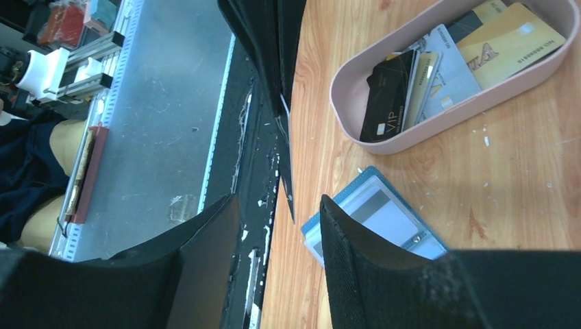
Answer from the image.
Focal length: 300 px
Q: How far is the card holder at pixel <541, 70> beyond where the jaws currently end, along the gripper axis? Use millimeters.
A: 111 millimetres.
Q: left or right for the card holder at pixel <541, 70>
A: Easy: right.
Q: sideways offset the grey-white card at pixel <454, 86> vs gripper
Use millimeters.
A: That's 149 millimetres to the right.
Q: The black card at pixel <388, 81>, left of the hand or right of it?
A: For the black card at pixel <388, 81>, it's right.
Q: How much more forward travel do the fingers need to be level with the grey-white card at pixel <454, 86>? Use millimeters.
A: Around 132 millimetres to go.
